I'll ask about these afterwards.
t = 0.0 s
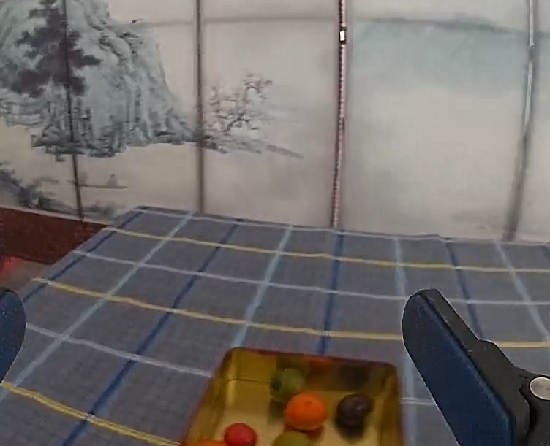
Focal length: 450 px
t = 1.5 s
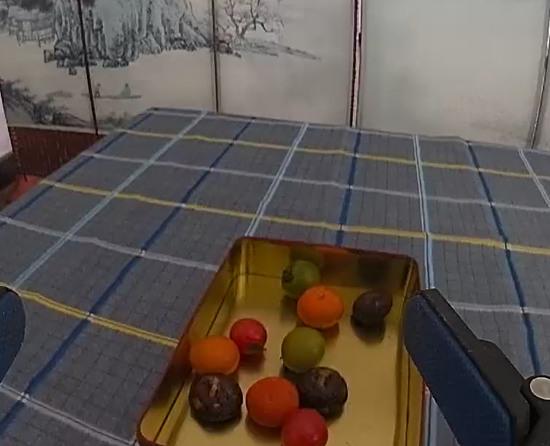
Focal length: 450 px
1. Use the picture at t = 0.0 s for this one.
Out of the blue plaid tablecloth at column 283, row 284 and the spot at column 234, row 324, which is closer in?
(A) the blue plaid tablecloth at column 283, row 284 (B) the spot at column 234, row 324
(B)
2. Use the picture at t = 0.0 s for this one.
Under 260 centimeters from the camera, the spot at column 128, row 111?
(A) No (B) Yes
(B)
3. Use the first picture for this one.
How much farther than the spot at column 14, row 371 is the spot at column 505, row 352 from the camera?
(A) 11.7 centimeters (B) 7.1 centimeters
(B)
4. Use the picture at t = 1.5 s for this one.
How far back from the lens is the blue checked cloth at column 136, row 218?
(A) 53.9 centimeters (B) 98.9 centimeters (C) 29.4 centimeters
(A)
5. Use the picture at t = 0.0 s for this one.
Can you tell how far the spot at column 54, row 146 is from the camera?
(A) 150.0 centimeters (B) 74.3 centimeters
(A)
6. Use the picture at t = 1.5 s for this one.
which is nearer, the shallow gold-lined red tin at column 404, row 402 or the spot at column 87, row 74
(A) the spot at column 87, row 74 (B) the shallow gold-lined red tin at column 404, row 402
(B)
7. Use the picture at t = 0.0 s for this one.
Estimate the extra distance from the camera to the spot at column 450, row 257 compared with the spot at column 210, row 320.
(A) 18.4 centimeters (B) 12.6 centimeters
(A)
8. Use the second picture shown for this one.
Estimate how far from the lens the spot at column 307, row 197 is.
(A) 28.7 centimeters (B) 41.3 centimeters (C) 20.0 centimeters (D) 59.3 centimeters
(D)
